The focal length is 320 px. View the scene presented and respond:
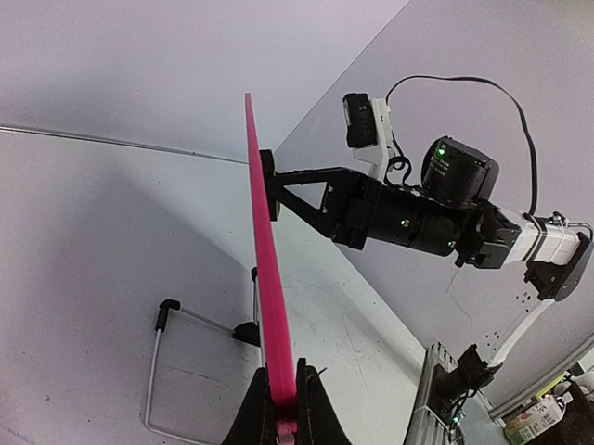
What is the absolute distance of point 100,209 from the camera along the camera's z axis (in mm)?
376

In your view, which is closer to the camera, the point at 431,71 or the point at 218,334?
the point at 218,334

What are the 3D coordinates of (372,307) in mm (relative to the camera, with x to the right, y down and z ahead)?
(201, 218, 722)

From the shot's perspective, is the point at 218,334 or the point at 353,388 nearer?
the point at 218,334

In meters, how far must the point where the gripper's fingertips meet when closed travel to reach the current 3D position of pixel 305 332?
0.41

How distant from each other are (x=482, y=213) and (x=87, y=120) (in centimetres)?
61.2

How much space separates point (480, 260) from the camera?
0.30 m

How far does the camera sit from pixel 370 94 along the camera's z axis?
84.1cm

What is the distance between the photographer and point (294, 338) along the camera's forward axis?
45.6cm

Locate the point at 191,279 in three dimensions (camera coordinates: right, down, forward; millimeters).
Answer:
(-132, 85, 407)

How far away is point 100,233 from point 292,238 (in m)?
0.44

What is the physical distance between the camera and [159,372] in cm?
27.1

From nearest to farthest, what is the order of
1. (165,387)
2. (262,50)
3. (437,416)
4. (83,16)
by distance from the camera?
(165,387), (83,16), (437,416), (262,50)

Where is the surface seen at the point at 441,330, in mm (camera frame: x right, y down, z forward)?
(415, 311, 757)

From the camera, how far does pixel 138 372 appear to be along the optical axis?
0.838 feet

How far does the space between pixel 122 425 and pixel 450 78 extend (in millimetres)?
955

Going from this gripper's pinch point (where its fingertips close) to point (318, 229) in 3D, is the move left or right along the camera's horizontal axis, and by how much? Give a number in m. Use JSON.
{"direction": "right", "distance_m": 0.028}

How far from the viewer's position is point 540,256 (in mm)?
345

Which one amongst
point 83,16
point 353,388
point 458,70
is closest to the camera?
point 83,16

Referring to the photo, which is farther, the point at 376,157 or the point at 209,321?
the point at 209,321

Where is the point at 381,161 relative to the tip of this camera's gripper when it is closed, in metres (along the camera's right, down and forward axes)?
(0.087, -0.104, 0.193)

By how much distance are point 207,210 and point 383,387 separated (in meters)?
0.46

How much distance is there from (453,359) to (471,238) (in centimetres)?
62.9

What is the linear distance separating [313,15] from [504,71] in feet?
1.71

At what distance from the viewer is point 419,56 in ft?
2.51

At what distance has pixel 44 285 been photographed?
9.58 inches

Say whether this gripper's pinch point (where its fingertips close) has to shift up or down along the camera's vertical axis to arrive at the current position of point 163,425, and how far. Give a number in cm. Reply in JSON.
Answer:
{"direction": "down", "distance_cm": 13.9}
